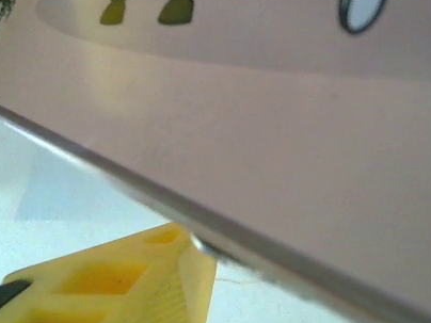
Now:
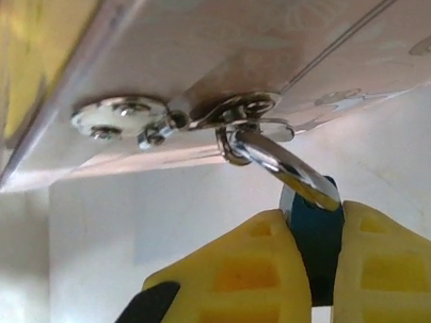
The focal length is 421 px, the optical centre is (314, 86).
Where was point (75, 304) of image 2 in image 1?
out of view
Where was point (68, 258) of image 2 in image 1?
out of view
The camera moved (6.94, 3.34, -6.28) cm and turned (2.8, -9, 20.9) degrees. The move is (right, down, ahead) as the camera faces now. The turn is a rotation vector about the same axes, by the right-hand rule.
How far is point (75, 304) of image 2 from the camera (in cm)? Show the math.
Same point in image 1: out of view, so can't triangulate
Estimated depth ≈ 42.8 cm
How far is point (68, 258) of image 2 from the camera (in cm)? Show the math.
Same point in image 1: out of view, so can't triangulate
Estimated depth ≈ 45.4 cm
